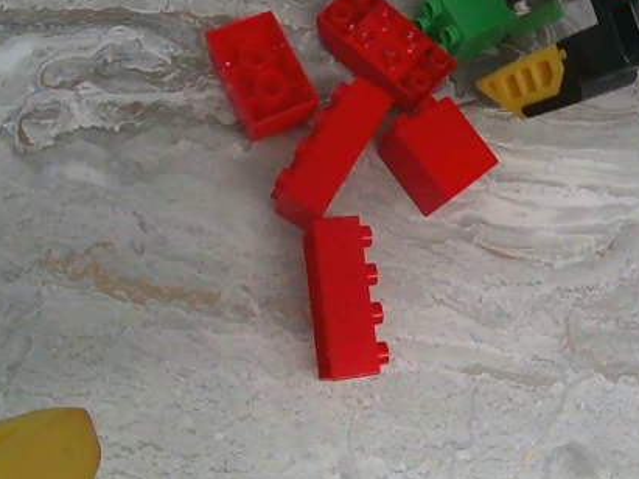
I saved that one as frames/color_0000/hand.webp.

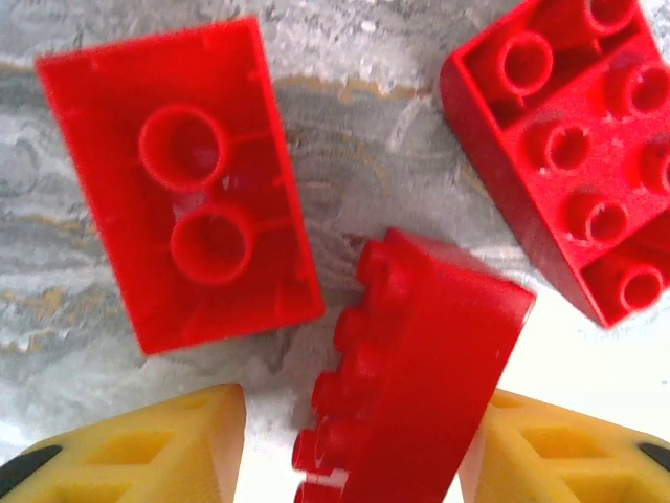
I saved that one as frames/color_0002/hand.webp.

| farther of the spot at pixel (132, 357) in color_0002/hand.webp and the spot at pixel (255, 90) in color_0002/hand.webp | the spot at pixel (132, 357) in color_0002/hand.webp |
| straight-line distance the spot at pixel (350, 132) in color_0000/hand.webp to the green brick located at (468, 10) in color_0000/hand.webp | 89 millimeters |
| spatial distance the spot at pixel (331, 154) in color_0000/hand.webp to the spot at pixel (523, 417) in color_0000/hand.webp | 147 millimeters |
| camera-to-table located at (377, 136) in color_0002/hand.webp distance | 87 millimeters |
